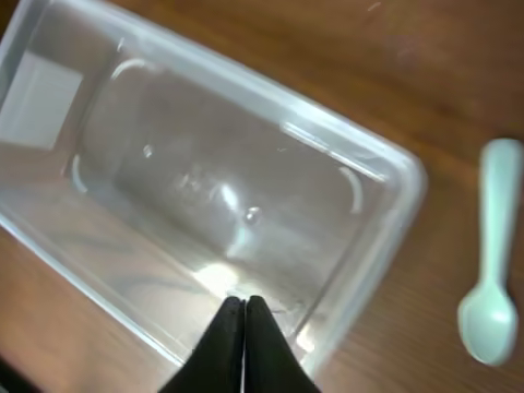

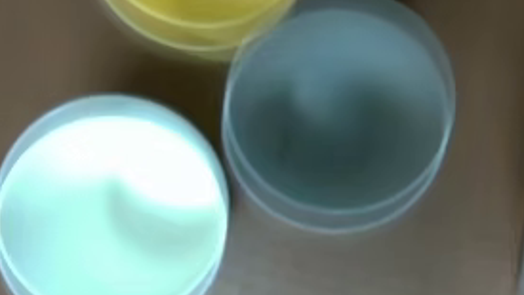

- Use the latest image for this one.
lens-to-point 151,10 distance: 21.4 centimeters
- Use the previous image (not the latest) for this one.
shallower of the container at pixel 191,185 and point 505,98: Point 505,98
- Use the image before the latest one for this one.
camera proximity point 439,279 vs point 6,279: Point 439,279
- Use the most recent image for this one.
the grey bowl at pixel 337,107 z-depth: 28.7 centimeters
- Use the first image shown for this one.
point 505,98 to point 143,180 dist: 30.8 centimeters
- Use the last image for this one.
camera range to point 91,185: 27.3 centimeters
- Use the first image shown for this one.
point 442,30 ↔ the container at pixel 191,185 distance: 23.9 centimeters
